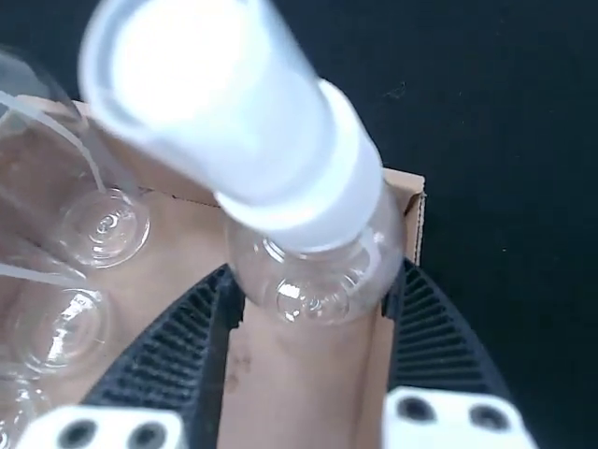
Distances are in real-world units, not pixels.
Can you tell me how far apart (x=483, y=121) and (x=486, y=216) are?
5.0 cm

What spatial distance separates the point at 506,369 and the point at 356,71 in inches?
6.00

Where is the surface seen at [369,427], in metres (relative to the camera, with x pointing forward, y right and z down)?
(0.145, 0.026, 0.071)

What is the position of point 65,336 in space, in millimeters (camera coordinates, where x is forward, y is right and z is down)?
(166, -89, 46)

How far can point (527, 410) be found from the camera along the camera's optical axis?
0.156 meters

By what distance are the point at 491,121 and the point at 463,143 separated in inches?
0.77

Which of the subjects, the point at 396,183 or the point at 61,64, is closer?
the point at 396,183

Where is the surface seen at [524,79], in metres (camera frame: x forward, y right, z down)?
(0.214, 0.116, -0.070)

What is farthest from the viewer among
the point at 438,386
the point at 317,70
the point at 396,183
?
the point at 317,70

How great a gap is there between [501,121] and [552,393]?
0.398ft

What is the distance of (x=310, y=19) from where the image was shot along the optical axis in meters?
0.232

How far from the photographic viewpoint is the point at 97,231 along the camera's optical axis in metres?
0.182

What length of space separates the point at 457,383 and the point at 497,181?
0.133 metres

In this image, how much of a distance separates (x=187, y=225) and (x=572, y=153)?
0.586 ft

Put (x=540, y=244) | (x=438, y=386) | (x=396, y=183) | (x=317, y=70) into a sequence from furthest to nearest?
(x=317, y=70) > (x=540, y=244) > (x=396, y=183) > (x=438, y=386)

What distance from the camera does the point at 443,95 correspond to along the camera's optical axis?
0.211 metres

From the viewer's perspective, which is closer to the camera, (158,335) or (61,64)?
(158,335)

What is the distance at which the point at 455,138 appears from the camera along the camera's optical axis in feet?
0.660

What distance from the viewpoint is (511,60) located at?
0.219 metres

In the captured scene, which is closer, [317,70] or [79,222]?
[79,222]

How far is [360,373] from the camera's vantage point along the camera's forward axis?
0.524ft

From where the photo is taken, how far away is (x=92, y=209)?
185 millimetres

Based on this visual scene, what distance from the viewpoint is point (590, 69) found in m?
0.215
